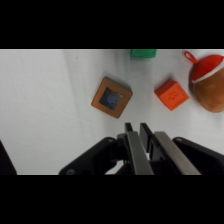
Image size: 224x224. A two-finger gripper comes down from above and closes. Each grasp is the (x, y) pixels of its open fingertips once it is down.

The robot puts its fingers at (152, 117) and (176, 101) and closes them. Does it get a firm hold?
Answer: No

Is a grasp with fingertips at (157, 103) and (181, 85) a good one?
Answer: Yes

